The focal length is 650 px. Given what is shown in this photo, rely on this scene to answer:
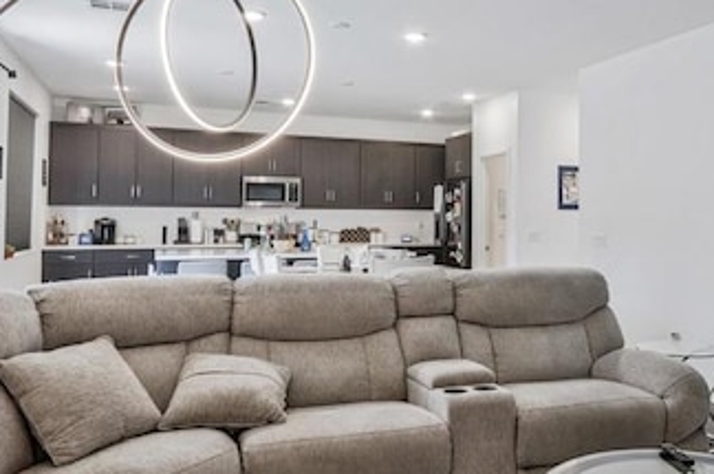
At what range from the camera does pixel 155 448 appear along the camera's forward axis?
2.38 m

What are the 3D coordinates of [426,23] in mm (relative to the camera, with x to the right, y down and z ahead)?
(503, -1517, 4543)

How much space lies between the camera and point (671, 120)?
15.1 ft

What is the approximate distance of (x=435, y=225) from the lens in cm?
917

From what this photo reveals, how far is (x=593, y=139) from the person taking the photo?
550cm

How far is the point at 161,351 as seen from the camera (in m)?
2.97

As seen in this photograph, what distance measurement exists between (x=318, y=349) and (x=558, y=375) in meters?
1.21

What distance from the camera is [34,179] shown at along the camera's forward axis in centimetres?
719

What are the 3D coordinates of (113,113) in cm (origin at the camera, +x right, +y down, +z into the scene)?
(-277, -147, 829)

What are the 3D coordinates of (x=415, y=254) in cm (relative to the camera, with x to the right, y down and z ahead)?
(79, 22, 847)

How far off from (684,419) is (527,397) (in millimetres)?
737

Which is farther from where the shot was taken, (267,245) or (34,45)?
(267,245)

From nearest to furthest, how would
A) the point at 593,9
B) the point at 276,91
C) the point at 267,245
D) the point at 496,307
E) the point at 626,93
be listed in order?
the point at 496,307 < the point at 593,9 < the point at 626,93 < the point at 276,91 < the point at 267,245

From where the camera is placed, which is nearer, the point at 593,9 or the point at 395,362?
the point at 395,362

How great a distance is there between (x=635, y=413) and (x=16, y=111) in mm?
5805

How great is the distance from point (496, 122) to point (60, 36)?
418 cm

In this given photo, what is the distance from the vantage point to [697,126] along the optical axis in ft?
14.3

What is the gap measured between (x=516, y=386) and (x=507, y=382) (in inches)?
5.0

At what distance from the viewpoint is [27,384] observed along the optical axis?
8.02 ft

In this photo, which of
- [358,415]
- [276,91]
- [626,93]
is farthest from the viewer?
[276,91]

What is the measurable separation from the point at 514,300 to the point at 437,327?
1.44ft

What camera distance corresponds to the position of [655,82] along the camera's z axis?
476 centimetres

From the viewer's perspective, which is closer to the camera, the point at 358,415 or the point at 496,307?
the point at 358,415
